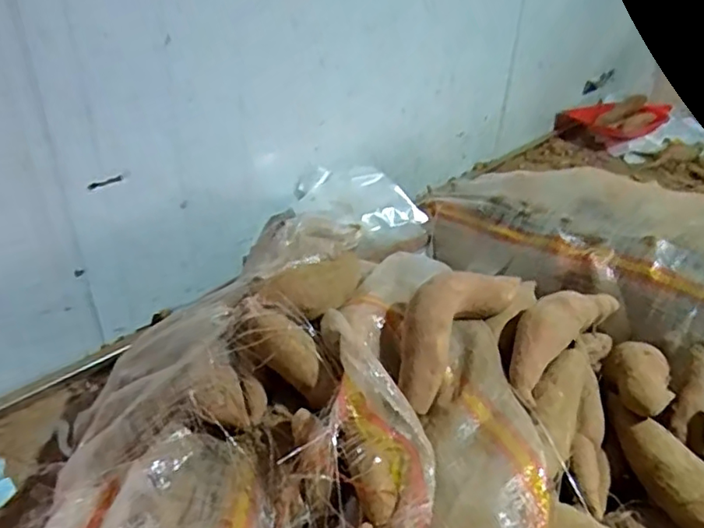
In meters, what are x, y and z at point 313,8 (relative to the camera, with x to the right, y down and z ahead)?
(-0.052, -0.345, 0.801)

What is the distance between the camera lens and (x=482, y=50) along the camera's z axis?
110.3 cm

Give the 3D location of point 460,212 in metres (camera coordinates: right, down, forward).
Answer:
(0.153, -0.073, 0.836)

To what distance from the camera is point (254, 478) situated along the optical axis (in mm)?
512

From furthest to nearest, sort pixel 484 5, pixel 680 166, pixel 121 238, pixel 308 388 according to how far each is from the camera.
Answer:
pixel 680 166 → pixel 484 5 → pixel 121 238 → pixel 308 388

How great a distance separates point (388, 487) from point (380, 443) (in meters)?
0.033

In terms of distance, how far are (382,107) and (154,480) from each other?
2.344ft

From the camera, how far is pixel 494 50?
1125 mm

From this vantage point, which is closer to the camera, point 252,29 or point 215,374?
point 215,374

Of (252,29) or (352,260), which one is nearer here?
(352,260)

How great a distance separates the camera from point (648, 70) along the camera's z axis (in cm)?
163.9

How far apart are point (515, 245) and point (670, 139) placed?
0.871m

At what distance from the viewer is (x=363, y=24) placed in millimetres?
889

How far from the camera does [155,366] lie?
57.4cm

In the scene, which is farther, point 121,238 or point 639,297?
point 121,238

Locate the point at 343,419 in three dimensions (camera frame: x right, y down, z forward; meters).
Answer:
(-0.007, 0.127, 0.486)

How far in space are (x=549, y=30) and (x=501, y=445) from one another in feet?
3.302

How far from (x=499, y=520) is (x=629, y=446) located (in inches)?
6.79

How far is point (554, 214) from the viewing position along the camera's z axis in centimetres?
74.0

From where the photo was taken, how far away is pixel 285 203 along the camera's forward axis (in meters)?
0.884

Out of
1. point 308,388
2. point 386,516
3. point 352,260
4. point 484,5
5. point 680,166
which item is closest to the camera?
point 386,516

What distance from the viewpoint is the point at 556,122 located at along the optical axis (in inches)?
57.61

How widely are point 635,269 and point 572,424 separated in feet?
0.837
